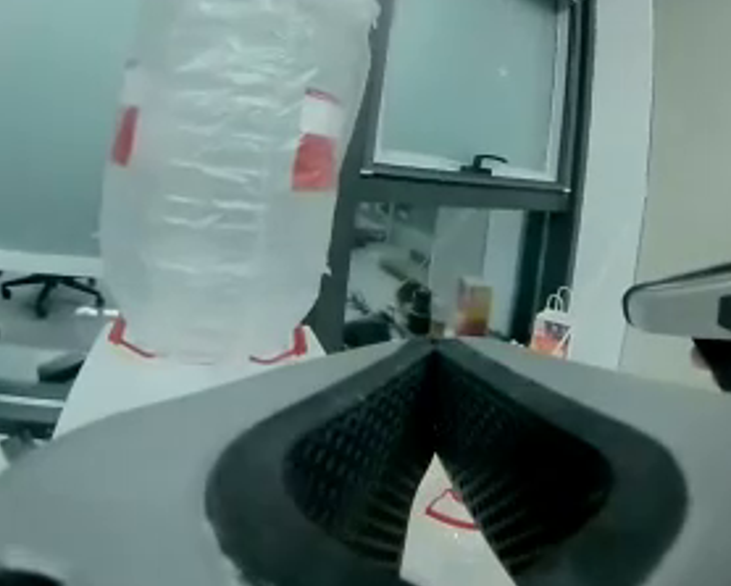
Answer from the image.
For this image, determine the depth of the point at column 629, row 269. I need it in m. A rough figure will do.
Approximately 1.20 m
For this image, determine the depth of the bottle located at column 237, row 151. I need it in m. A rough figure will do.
Approximately 0.32 m
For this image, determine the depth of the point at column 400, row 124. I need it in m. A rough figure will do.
Approximately 1.02 m
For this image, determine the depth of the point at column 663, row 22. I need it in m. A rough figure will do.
Approximately 0.87 m
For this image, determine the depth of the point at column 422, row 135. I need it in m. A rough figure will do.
Approximately 1.06 m
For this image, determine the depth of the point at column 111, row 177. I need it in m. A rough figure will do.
Approximately 0.35 m
